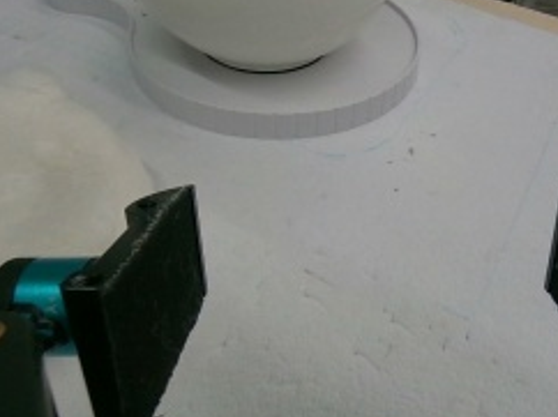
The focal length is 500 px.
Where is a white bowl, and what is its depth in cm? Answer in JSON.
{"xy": [266, 19], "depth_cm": 21.8}
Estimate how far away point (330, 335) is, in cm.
17.9
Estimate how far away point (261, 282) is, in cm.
19.2
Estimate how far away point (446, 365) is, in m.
0.17
